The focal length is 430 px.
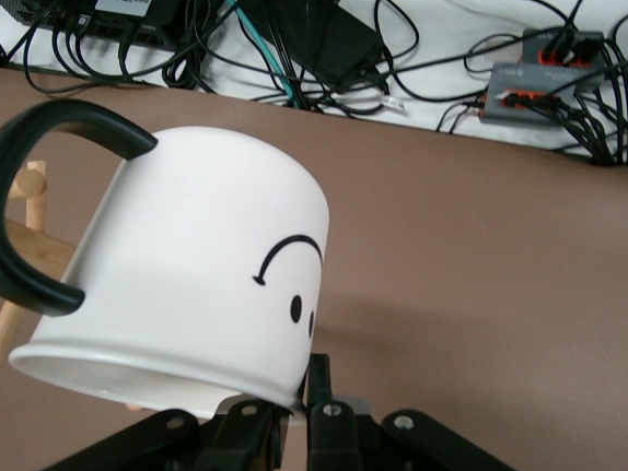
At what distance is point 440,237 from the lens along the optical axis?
1.509 ft

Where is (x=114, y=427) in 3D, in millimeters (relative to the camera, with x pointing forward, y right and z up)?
(435, -203, -196)

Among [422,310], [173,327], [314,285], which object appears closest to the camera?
[173,327]

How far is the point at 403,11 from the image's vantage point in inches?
21.89

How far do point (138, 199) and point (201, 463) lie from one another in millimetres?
75

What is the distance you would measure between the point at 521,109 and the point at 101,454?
51.0cm

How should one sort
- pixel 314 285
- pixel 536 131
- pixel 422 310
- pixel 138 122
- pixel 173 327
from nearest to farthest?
pixel 173 327
pixel 314 285
pixel 422 310
pixel 536 131
pixel 138 122

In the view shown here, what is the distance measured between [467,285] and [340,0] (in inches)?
16.31

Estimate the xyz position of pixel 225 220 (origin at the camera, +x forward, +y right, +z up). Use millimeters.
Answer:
(127, -26, 5)

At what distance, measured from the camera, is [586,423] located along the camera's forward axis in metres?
0.40

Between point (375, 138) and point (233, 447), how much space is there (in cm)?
44.5

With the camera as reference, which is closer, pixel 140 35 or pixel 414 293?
pixel 414 293

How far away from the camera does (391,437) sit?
0.11m

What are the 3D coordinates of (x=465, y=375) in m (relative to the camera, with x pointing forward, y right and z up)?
(0.418, 0.151, -0.140)

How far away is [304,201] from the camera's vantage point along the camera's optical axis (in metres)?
0.15

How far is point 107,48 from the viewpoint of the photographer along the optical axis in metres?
0.58

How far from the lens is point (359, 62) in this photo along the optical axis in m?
0.51

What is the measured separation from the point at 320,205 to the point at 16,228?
0.15 m

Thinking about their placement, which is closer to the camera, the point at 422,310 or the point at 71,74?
the point at 422,310

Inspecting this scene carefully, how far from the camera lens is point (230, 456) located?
9.2 centimetres

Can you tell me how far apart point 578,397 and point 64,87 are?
69.7 cm

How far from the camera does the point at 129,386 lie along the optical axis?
158 mm

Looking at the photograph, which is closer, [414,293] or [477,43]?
[414,293]
